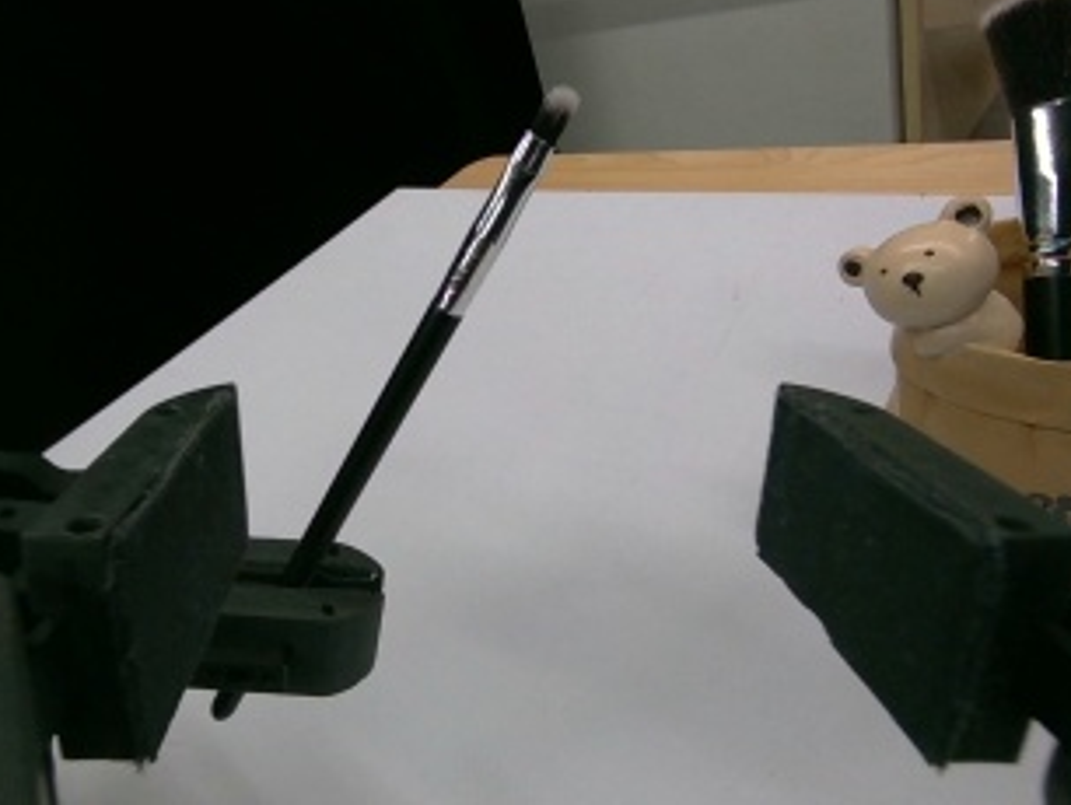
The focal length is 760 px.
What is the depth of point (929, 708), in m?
0.070
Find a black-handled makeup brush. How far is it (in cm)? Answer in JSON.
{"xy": [1041, 26], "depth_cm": 19.4}
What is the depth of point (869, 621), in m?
0.078
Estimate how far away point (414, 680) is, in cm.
25.8
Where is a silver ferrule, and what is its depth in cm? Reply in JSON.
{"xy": [1048, 131], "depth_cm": 19.6}
